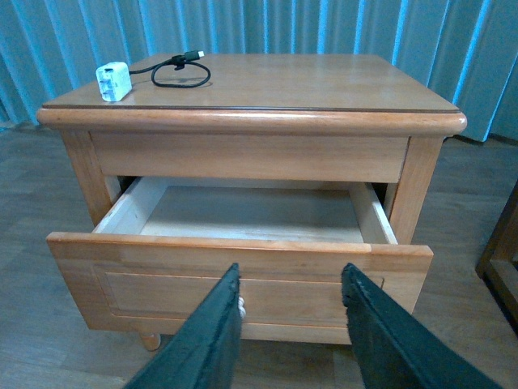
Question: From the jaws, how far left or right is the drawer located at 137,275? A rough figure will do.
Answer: left by 0.13m

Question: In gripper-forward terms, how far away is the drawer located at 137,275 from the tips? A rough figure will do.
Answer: 0.17m

